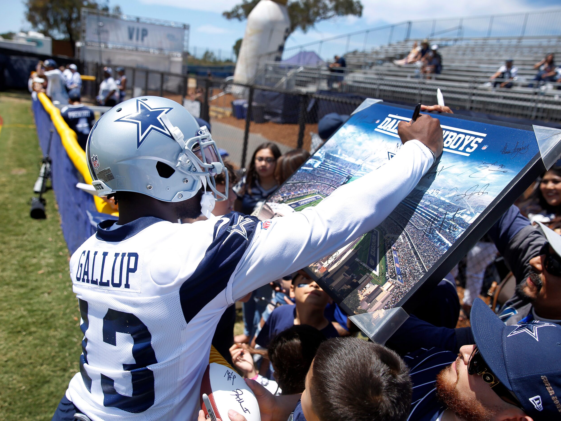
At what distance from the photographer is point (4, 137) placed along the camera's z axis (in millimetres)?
12799

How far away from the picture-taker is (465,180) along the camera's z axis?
145cm

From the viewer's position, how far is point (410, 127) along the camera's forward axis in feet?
5.28

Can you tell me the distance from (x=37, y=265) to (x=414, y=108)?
209 inches

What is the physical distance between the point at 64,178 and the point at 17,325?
2.38 m

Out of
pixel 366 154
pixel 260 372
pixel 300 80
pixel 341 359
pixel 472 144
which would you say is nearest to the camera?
pixel 341 359

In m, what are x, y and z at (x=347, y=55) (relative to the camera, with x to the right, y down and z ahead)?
(4.98, -11.51, 28.43)

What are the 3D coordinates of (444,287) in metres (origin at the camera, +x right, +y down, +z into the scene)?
(0.93, 0.44, 2.18)

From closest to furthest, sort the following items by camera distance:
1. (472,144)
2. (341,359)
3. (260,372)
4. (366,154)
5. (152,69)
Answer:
(341,359), (472,144), (366,154), (260,372), (152,69)

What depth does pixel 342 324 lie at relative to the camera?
2.59 metres

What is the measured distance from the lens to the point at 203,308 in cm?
133

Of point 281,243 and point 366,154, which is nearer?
point 281,243

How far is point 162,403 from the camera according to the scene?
1.40 metres

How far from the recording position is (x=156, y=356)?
134cm

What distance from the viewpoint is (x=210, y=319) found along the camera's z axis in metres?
1.41

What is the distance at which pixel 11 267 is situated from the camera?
16.5 ft

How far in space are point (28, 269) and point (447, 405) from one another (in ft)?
17.6

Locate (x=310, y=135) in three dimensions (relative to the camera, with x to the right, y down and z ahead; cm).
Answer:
(59, -146, 742)

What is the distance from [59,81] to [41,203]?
7.68 meters

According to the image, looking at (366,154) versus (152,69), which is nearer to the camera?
(366,154)

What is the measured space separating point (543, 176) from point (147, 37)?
96.0 ft

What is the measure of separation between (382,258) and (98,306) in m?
1.09
